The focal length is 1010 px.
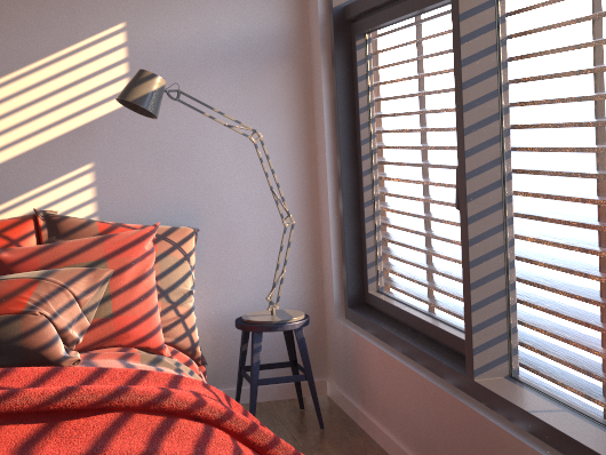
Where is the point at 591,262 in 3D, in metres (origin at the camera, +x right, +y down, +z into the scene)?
(0.77, 0.09, 2.81)

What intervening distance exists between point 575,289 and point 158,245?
83.0 inches

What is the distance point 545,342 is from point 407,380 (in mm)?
839

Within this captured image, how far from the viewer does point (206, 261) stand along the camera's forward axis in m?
4.85

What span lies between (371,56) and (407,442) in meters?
1.71

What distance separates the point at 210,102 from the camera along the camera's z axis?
4.80 meters

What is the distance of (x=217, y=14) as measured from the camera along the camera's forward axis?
4773 mm

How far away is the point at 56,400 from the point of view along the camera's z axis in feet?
9.07

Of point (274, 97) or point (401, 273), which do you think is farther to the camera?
point (274, 97)

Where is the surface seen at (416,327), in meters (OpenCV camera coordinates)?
(0.45, 0.40, 4.09)

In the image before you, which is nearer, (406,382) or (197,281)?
(406,382)

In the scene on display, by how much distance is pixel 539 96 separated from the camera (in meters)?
3.03

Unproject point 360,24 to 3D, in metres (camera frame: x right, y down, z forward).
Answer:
(0.25, -0.89, 4.50)

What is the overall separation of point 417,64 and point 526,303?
3.88 ft

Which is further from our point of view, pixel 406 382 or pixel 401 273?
pixel 401 273

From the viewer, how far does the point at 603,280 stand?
2756 millimetres

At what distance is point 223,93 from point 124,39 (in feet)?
1.74

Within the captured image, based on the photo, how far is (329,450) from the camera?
417 cm

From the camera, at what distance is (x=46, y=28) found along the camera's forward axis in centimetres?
459

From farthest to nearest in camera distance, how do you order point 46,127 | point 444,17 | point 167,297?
point 46,127
point 167,297
point 444,17

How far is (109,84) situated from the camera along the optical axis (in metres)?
4.68

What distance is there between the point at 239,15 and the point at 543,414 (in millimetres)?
2598

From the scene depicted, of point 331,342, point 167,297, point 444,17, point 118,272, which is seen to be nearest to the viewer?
point 444,17
